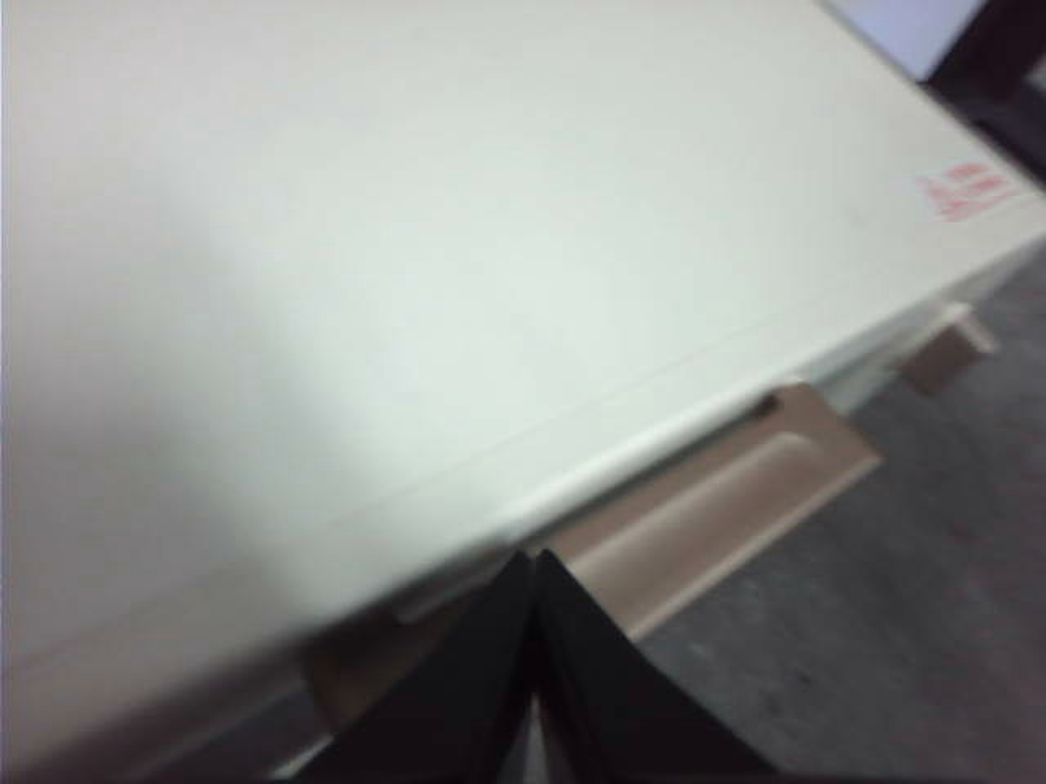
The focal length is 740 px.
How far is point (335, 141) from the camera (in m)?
0.168
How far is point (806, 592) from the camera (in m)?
0.386
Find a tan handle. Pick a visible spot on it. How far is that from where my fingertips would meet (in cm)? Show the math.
Where the fingertips would meet: pixel (541, 571), depth ≈ 12.3 cm
Tan handle: pixel (674, 534), depth ≈ 15.0 cm
Ahead = object depth - fingertip depth = 15.0 - 12.3 = 2.7 cm
Right of the fingertips ≈ 2.7 cm
Down from the fingertips ≈ -0.1 cm
Total distance = √(ahead² + right² + down²) = √(2.7² + 2.7² + (-0.1)²) = 3.8 cm
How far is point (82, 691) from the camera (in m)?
0.100
